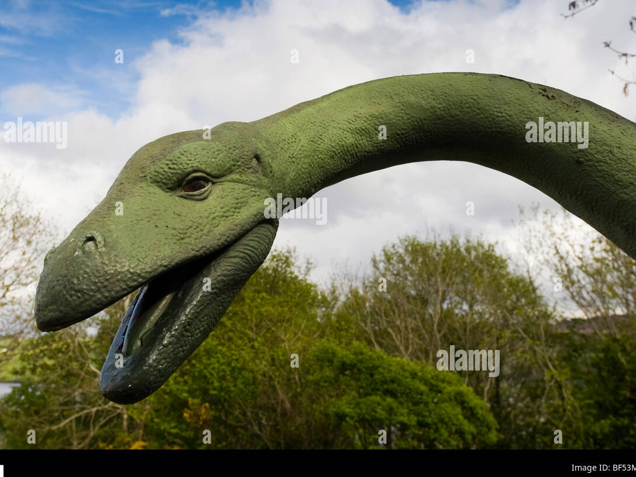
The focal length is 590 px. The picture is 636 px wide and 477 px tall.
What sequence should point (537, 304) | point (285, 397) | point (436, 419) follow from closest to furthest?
point (436, 419)
point (285, 397)
point (537, 304)

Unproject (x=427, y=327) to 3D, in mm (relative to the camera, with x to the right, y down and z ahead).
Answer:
(3921, 3195, 21335)

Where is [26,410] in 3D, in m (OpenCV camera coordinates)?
(-11.49, 6.78, 22.82)

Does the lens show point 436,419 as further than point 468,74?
Yes

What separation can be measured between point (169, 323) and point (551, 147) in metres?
1.24

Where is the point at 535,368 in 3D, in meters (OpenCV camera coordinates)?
(7.39, 4.42, 20.33)

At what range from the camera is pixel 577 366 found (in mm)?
17697

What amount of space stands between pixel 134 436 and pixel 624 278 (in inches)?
617

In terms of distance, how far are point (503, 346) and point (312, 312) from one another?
22.3ft

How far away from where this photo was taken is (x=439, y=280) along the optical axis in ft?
70.0

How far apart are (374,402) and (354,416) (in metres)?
0.54

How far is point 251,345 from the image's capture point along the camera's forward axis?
17464 millimetres

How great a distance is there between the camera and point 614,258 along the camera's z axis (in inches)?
635

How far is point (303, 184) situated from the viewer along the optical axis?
1.68 meters

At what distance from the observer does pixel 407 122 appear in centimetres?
181

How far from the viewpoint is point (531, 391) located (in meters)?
20.2

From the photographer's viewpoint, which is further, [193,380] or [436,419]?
[193,380]

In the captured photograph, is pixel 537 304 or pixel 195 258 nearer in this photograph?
pixel 195 258

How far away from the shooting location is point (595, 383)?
15887 millimetres

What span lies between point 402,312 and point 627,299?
7.09 metres

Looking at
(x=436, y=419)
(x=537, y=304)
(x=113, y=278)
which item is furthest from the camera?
(x=537, y=304)

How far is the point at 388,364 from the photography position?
13567 mm

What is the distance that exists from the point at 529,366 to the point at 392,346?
507 centimetres
